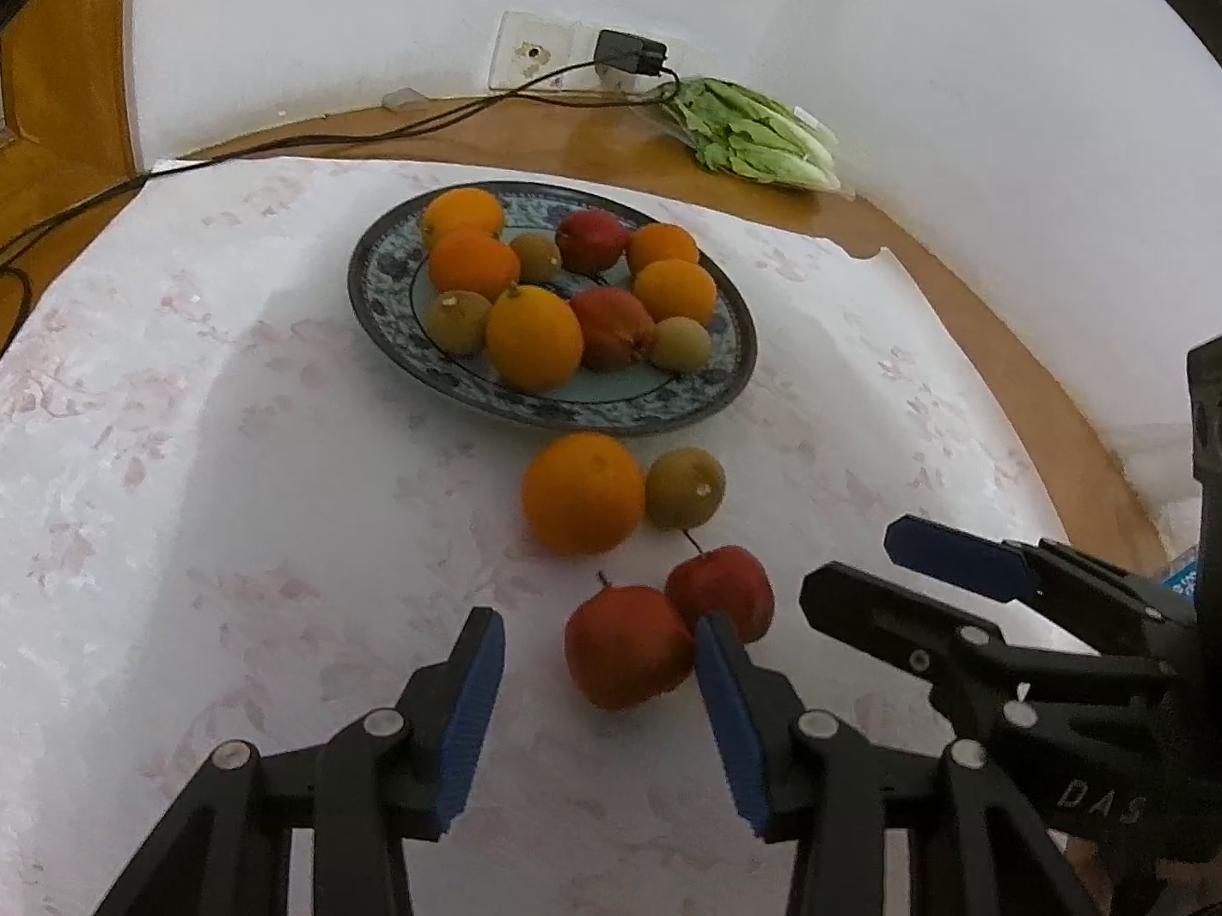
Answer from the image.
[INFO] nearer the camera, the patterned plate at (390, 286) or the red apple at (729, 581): the red apple
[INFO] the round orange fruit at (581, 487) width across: 3.4cm
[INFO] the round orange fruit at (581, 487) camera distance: 13.9cm
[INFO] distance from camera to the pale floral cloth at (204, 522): 12.7cm
